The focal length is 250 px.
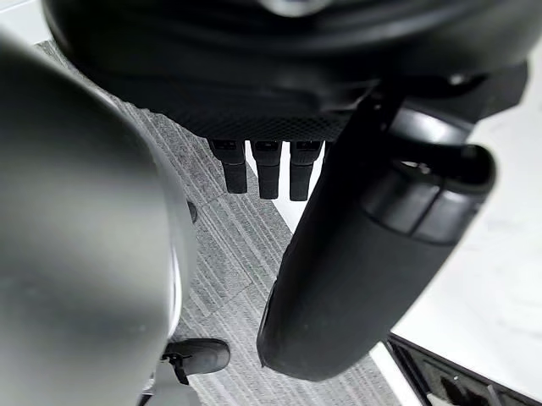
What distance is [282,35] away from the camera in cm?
4.0

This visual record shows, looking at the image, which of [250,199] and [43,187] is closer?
[43,187]

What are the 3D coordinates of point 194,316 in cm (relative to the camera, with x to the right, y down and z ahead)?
(-18.9, 21.7, 53.6)

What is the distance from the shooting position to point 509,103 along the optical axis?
0.061 m

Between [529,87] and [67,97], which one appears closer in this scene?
[67,97]

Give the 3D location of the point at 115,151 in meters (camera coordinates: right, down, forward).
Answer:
(-0.056, -0.021, 0.085)

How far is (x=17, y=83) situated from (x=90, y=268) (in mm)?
57

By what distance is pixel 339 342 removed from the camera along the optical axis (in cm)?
5.8

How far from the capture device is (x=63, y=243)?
6.6 cm

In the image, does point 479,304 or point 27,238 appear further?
point 479,304

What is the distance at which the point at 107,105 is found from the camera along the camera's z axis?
99mm

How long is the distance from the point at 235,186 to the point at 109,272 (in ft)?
0.319

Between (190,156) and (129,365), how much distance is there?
1.718 feet

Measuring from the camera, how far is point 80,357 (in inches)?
2.68

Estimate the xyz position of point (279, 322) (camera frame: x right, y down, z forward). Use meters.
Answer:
(-0.001, 0.026, 0.060)

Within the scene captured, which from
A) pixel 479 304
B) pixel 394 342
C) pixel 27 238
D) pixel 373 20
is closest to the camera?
pixel 373 20

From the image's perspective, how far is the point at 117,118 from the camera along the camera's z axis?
0.312 ft

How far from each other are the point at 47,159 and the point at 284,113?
64mm

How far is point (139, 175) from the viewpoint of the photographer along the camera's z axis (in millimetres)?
91

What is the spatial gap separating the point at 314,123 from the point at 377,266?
0.148 ft

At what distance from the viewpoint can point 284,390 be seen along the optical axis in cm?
58.9

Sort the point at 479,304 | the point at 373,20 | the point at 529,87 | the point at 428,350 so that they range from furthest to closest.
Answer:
the point at 428,350
the point at 479,304
the point at 529,87
the point at 373,20
